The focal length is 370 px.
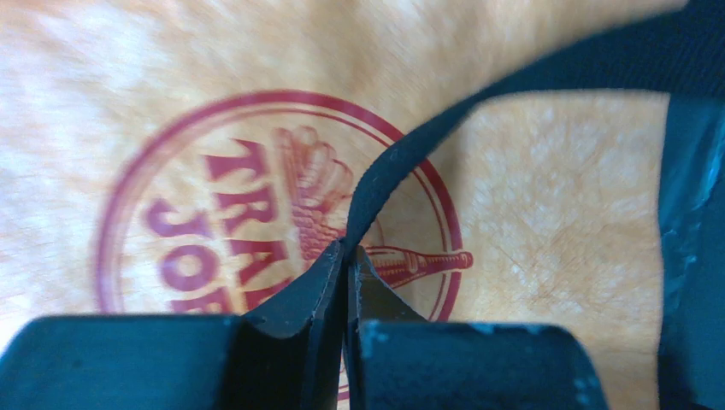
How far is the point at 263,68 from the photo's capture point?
0.470ft

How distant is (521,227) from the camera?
16.2cm

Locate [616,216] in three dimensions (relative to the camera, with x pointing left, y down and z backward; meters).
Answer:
(-0.110, 0.003, -0.157)

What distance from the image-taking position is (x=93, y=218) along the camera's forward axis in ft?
0.480

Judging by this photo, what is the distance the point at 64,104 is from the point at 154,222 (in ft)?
0.179

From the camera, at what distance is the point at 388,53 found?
0.482 ft

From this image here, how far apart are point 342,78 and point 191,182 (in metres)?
0.073

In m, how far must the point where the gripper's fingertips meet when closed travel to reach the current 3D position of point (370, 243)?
0.012

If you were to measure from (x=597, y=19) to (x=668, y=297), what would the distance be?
0.123 meters

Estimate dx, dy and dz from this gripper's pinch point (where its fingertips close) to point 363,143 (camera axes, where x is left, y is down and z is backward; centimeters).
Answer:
(-0.6, -4.4, -0.3)

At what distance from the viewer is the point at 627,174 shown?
15.3 cm

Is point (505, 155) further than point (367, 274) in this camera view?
Yes

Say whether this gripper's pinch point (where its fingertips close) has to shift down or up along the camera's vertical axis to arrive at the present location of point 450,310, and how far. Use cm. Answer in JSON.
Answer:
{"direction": "down", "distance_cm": 2.8}

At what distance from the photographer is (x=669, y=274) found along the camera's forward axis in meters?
0.159

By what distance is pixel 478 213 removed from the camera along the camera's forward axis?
0.161 meters

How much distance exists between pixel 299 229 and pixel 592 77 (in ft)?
0.445

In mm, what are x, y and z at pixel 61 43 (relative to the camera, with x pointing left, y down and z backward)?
(111, -62, -136)

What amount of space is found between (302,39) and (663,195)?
6.39 inches

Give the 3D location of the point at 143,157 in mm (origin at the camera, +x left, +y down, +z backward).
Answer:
(86, -21, -145)

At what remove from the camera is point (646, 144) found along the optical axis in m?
0.150

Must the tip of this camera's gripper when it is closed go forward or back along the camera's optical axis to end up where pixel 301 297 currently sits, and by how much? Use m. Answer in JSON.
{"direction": "back", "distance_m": 0.060}

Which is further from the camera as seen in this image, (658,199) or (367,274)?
(658,199)

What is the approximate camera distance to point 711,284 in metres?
0.153

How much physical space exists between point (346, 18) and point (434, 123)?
0.177 feet
